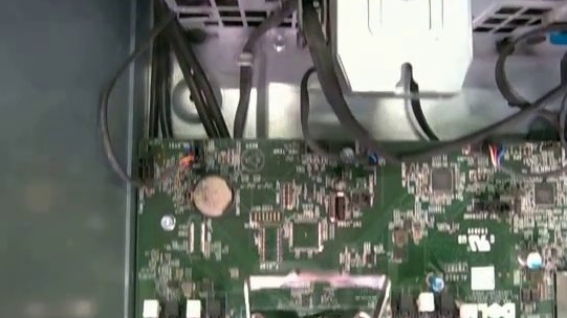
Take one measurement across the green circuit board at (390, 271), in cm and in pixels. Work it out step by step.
True size ≈ 22.6 cm
Edge pixels: (137, 267), (554, 274)
Size in the image = √((554 − 137)² + (274 − 267)²) = 417 px
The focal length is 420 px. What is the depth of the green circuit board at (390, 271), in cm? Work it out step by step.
Distance = focal length × true size ÷ size in the image = 420 × 22.6 ÷ 417 = 22.8 cm
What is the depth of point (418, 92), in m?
0.145
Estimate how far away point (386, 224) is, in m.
0.225
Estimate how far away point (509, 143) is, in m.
0.230
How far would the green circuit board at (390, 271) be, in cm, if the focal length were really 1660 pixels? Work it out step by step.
Distance = focal length × true size ÷ size in the image = 1660 × 22.6 ÷ 417 = 90.0 cm
